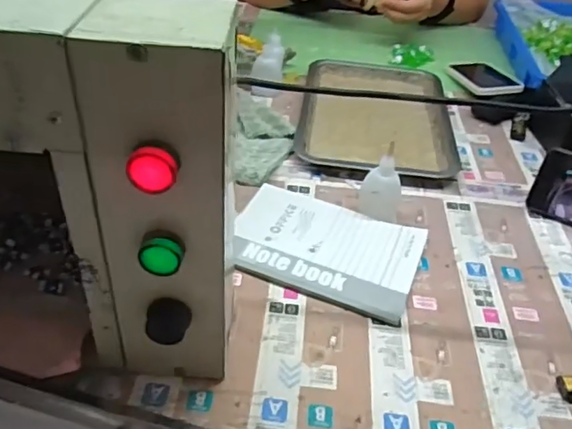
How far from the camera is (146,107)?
29.5 centimetres

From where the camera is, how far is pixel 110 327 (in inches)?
16.13

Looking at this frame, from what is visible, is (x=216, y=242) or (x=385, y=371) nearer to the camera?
(x=216, y=242)

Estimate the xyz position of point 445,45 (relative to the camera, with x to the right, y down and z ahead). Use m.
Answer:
(0.293, -0.309, 1.013)

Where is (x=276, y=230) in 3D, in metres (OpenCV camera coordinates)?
(-0.010, 0.017, 0.582)

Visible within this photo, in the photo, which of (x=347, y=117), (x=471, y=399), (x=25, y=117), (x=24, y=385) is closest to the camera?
(x=25, y=117)

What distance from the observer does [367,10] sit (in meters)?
1.09

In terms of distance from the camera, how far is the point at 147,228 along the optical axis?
351 mm

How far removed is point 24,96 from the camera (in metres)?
0.29

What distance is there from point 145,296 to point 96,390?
0.10 metres

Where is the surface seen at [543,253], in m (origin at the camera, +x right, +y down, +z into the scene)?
(0.277, 0.042, 0.599)

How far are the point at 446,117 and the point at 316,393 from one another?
477mm

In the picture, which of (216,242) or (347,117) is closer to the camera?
(216,242)

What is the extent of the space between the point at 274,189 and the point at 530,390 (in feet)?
1.08

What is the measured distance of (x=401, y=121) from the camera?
79.5 centimetres

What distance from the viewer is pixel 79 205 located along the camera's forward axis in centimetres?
33.9

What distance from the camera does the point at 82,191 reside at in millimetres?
333

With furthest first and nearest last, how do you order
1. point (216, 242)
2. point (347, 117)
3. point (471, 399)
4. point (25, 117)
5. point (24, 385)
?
point (347, 117), point (471, 399), point (24, 385), point (216, 242), point (25, 117)

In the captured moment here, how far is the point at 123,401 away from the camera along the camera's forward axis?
1.393ft

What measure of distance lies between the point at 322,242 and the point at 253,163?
0.15 m

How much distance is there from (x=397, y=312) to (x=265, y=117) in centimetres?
33.1

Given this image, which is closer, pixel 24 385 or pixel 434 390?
pixel 24 385

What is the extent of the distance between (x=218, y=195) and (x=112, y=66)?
0.10m
